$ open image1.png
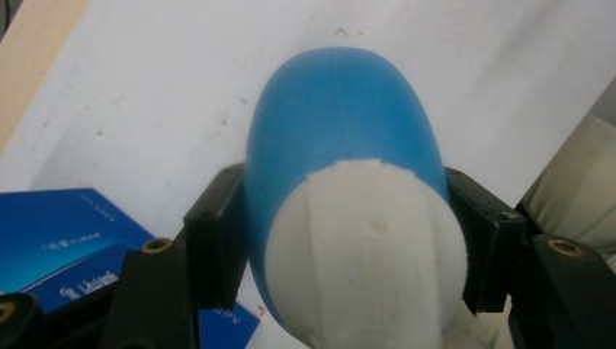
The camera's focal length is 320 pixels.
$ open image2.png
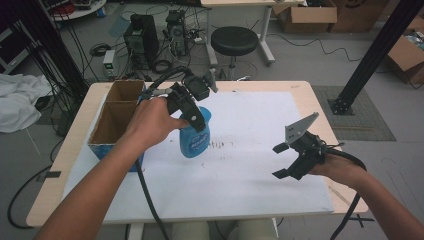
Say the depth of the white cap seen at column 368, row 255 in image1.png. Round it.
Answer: 2 inches.
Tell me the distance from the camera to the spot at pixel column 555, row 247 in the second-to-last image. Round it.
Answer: 3 inches.
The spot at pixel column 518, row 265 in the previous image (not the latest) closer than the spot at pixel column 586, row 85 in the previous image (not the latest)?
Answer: Yep.
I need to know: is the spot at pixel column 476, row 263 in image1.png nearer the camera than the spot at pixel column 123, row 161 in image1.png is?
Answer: Yep.
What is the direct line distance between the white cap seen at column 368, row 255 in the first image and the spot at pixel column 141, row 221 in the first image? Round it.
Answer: 14 inches.
